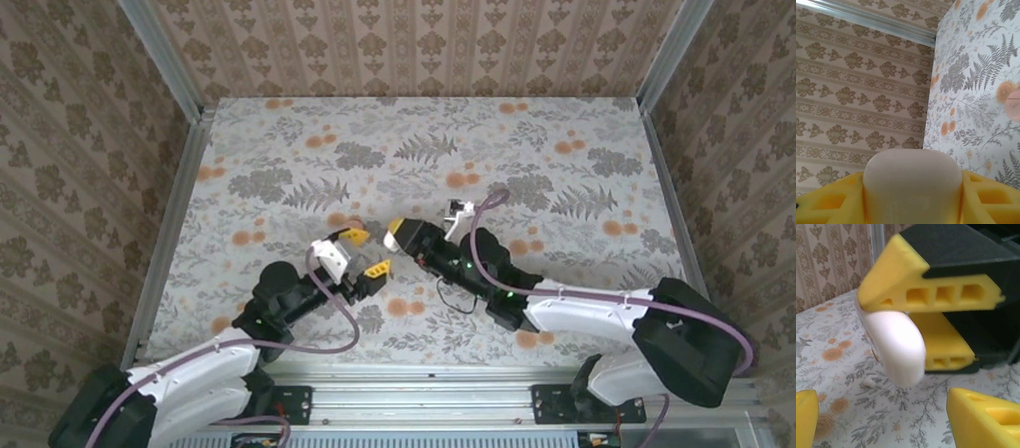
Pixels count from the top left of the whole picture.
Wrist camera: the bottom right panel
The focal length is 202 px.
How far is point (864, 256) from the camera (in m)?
0.849
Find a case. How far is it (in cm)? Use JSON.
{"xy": [895, 347], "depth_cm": 8.6}
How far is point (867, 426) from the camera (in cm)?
28.4
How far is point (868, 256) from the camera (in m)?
0.865
